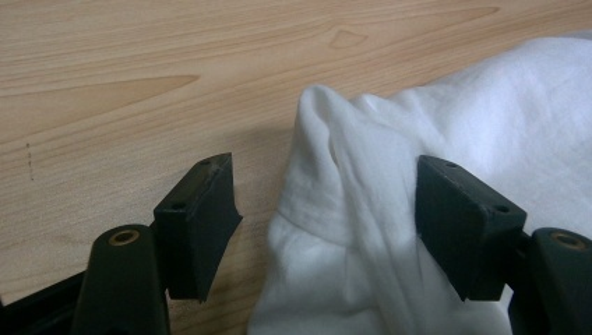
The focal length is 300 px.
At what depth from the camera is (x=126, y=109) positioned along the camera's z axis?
0.380 feet

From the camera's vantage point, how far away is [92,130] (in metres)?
0.111

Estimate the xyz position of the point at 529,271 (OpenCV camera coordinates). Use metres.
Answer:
(0.049, 0.022, 0.063)

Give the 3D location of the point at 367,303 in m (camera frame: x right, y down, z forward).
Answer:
(0.024, 0.045, 0.098)

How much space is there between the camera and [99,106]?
0.377ft

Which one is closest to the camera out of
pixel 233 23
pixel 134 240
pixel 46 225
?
pixel 134 240

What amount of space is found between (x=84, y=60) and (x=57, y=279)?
0.279 ft

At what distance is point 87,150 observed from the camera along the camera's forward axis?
10.8 centimetres

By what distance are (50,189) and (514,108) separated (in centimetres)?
19.4

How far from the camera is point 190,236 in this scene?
0.067 m

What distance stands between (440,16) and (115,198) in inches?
7.00

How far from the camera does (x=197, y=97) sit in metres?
0.122

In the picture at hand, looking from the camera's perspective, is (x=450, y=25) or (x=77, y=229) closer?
(x=77, y=229)

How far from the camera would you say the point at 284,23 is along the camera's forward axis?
14.5 centimetres

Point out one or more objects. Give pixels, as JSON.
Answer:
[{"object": "fabric", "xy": [328, 173]}]

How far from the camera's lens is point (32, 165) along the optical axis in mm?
103

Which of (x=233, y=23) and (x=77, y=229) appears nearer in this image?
(x=77, y=229)

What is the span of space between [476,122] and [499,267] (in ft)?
0.218
